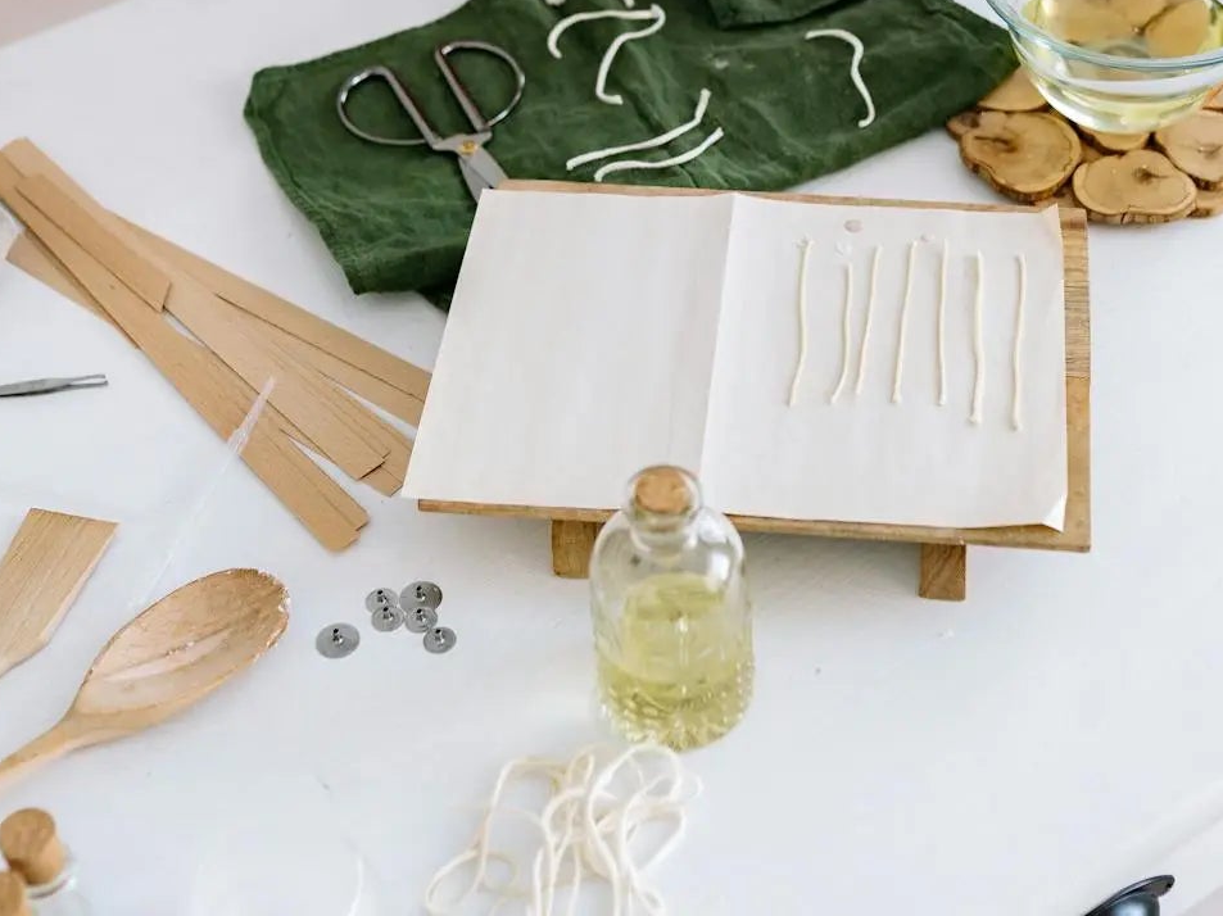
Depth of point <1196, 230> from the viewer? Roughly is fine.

1.7 m

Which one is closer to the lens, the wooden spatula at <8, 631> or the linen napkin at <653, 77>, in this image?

the wooden spatula

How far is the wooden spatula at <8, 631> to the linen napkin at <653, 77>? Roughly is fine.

0.5 m

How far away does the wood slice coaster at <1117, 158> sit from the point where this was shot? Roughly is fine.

1.8 m

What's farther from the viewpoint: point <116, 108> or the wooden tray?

point <116, 108>

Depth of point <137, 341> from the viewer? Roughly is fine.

1.7 m

